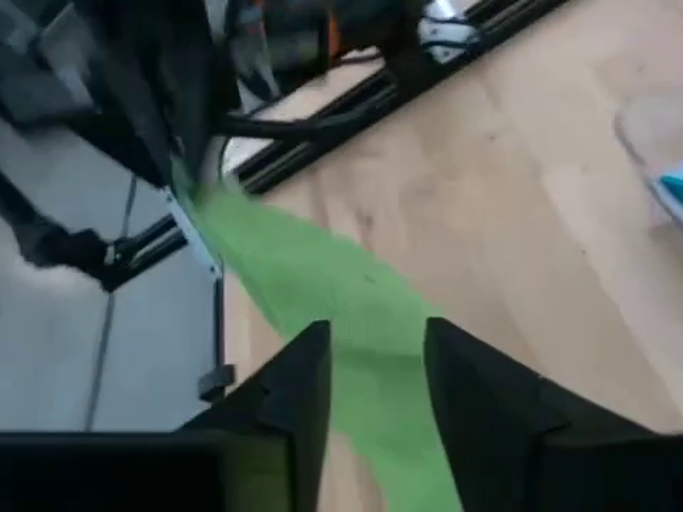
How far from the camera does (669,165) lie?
1.293 feet

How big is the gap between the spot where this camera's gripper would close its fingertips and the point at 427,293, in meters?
0.365

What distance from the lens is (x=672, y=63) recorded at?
1.421 ft

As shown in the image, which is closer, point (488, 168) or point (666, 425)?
point (666, 425)

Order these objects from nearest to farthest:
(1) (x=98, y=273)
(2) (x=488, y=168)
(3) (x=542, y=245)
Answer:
(3) (x=542, y=245) → (2) (x=488, y=168) → (1) (x=98, y=273)

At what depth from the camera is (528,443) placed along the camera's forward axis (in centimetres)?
6.0

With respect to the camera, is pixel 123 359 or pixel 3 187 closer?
pixel 3 187

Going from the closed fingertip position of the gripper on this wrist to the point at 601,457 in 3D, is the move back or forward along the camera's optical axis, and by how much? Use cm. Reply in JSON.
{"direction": "back", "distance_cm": 6.2}

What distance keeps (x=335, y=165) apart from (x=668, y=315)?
1.384 ft

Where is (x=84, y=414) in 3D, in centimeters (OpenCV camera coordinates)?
(-120.5, 74.4, 211.3)

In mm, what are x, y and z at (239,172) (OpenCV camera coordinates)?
(-161, -131, 725)

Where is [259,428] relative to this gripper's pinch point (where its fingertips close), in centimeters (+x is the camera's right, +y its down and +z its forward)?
(-1.9, 0.3, -5.1)

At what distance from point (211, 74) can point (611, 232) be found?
345 millimetres

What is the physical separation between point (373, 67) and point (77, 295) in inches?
103.70

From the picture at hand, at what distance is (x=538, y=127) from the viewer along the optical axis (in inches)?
19.02

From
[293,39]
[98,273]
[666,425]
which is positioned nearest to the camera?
[293,39]

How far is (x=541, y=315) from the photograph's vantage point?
396mm

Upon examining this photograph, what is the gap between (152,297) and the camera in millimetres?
2283

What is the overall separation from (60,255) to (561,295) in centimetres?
71.3

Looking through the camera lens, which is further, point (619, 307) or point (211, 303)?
point (211, 303)

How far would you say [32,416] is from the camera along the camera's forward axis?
235.9 centimetres

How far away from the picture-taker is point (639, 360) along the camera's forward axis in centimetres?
34.2

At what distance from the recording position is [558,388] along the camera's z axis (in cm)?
7.0

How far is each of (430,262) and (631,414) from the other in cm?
21.8

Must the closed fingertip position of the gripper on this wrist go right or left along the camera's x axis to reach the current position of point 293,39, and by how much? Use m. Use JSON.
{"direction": "left", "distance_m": 0.035}

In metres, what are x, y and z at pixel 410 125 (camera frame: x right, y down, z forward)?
(0.087, -0.166, 0.590)

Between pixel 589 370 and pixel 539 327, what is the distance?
5.0 centimetres
